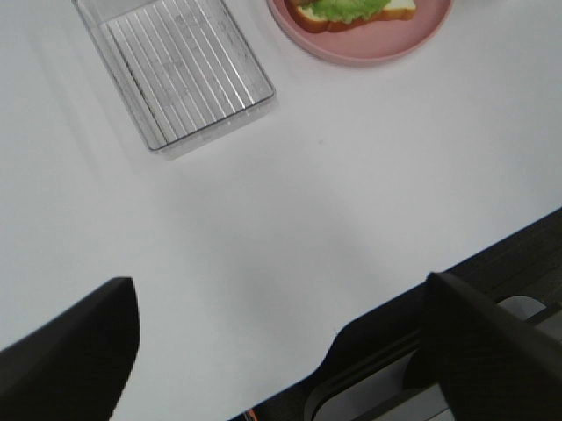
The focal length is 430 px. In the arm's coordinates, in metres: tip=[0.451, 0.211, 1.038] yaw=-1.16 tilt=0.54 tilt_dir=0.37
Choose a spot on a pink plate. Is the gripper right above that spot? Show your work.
Pink plate: at (373, 43)
Going straight down, the gripper lands at: (262, 279)
Error right in the image ≈ 0.116 m
Error up in the image ≈ 0.257 m
Image right, in the arm's axes = (cos(yaw), sin(yaw)) = (cos(-1.16), sin(-1.16)) = (0.399, -0.917)
Image up, in the arm's axes = (-sin(yaw), cos(yaw)) = (0.917, 0.399)
Move = error right * image right + error up * image up = 0.116 * (0.399, -0.917) + 0.257 * (0.917, 0.399) = (0.282, -0.004) m
Target = tip + move = (0.451, 0.211) + (0.282, -0.004) = (0.733, 0.207) m
Distance to move = sqrt(0.282^2 + (-0.004)^2) = 0.282 m
Lined up (within 0.02 m)? 0.282 >= 0.02, so no
